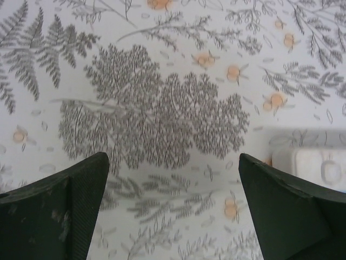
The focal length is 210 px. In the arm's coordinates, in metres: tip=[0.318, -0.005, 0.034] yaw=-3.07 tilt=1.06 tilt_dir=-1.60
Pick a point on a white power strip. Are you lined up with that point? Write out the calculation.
White power strip: at (316, 163)
Where the gripper would land if it went straight down: (168, 158)
Offset right in the image ≈ 0.109 m
Offset up in the image ≈ -0.004 m
Image right, in the arm's axes = (cos(yaw), sin(yaw)) = (cos(-3.07), sin(-3.07)) = (-0.997, -0.072)
Image up, in the arm's axes = (-sin(yaw), cos(yaw)) = (0.072, -0.997)
Move = offset right × image right + offset up × image up = 0.109 × (-0.997, -0.072) + (-0.004) × (0.072, -0.997) = (-0.109, -0.004) m
Target = tip + move = (0.318, -0.005) + (-0.109, -0.004) = (0.209, -0.009) m
Length of the move = √((-0.109)² + (-0.004)²) = 0.109 m
Lined up (within 0.02 m)? 0.109 ≥ 0.02, so no
